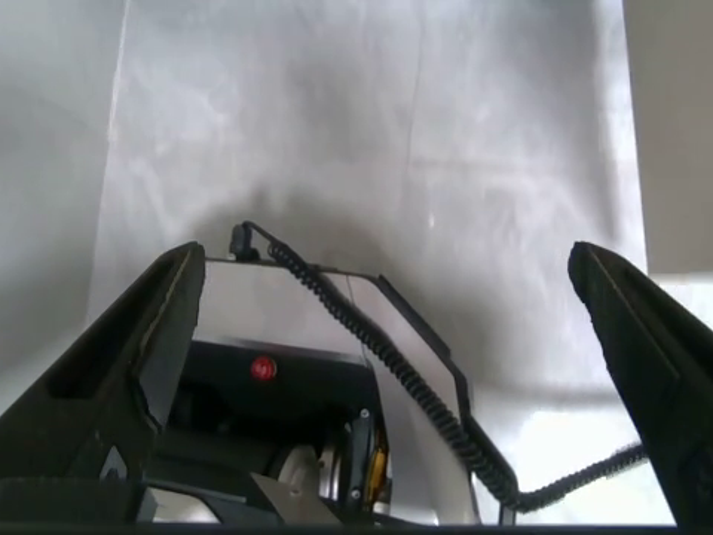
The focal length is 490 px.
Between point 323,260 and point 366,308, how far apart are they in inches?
11.16

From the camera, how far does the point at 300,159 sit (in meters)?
0.818

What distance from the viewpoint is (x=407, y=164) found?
2.553 ft

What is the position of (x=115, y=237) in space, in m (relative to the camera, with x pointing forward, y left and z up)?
(0.889, 0.447, 0.056)

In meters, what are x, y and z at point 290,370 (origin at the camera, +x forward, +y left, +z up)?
(0.547, 0.075, -0.116)

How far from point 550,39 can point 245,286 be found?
0.586 m

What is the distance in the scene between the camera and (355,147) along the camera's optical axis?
2.619 feet

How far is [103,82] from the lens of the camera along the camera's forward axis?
2.830 feet

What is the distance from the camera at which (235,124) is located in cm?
84.5

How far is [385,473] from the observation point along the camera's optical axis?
1.692 ft

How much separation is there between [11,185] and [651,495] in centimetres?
104.5

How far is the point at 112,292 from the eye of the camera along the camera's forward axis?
888 millimetres

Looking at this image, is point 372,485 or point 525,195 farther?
point 525,195

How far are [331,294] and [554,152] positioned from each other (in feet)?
1.415

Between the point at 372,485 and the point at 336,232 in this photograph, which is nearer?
the point at 372,485

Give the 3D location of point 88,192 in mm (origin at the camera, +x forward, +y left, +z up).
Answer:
(870, 487, 136)

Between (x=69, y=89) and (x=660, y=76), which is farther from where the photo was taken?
(x=69, y=89)

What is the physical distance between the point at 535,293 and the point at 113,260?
736 millimetres

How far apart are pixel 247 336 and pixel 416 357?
0.194 m

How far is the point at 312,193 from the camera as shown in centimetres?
81.2

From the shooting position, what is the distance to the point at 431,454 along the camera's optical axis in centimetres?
50.9
